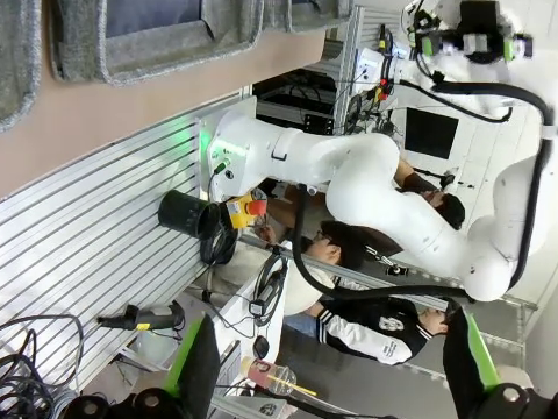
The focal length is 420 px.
From the camera, how far is the surface at (436,396)?
320.4 centimeters
Tell me the distance from the camera to the surface at (228,105).
95.4 centimeters
I want to know how far the surface at (436,396) is from the surface at (228,105).
325.5 centimeters
The surface at (551,133) is how far from the surface at (259,4)?
48.6 centimeters
